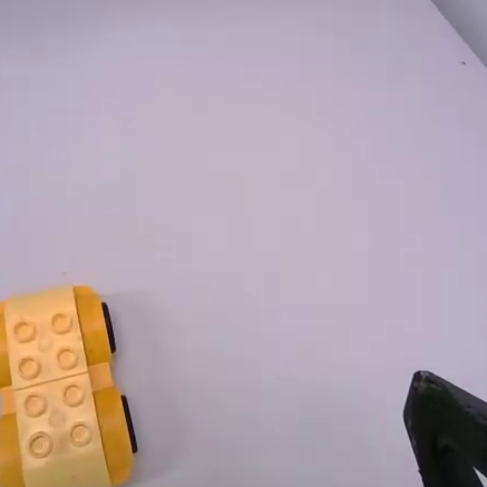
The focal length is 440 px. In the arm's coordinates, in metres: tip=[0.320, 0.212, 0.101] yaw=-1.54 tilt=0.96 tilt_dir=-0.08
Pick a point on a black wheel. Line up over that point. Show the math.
Black wheel: at (105, 307)
Going straight down, the gripper lands at: (152, 441)
Offset right in the picture ≈ -0.027 m
Offset up in the picture ≈ 0.061 m
Picture right, in the arm's axes = (cos(yaw), sin(yaw)) = (cos(-1.54), sin(-1.54)) = (0.031, -1.000)
Picture up, in the arm's axes = (-sin(yaw), cos(yaw)) = (1.000, 0.031)
Move = offset right × picture right + offset up × picture up = -0.027 × (0.031, -1.000) + 0.061 × (1.000, 0.031) = (0.060, 0.029) m
Target = tip + move = (0.320, 0.212) + (0.060, 0.029) = (0.380, 0.241) m
Length of the move = √(0.060² + 0.029²) = 0.067 m
Lined up before the move (within 0.02 m)? 0.067 ≥ 0.02, so no
